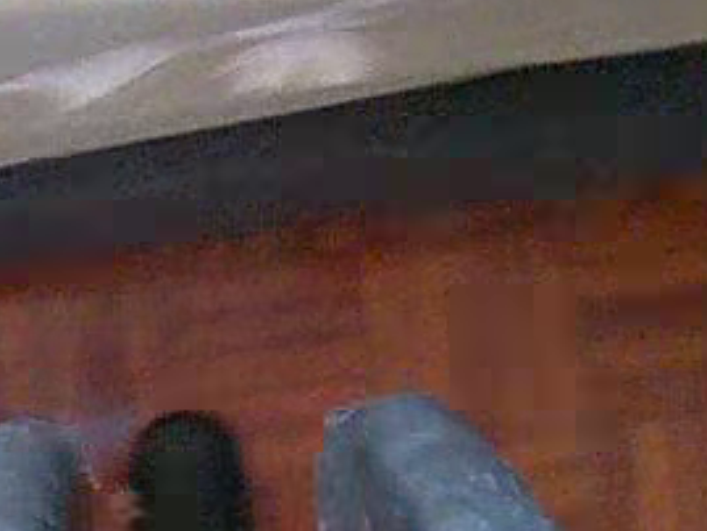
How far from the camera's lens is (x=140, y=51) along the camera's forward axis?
305mm

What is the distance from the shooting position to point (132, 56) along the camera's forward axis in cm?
30.8

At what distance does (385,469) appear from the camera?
0.084 meters

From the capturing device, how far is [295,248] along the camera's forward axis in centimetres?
66.6

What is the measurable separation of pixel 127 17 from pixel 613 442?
0.497 meters

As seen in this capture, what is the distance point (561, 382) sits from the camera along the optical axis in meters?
0.688

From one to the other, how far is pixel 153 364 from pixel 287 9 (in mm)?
379

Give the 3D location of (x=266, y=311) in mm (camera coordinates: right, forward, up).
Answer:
(-54, 660, -29)

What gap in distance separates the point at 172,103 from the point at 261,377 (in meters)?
0.326

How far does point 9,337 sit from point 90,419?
7.2 cm

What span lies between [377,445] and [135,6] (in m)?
0.219

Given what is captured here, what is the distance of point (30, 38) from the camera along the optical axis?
0.282 metres

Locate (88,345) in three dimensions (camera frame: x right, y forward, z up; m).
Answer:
(-0.164, 0.639, -0.049)

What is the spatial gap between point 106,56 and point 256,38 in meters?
0.045

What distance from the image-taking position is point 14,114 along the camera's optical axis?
1.060 ft

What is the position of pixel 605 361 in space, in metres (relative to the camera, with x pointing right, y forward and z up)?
(0.158, 0.694, -0.063)

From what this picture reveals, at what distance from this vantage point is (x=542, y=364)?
27.04 inches

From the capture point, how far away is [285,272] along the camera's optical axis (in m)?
0.664
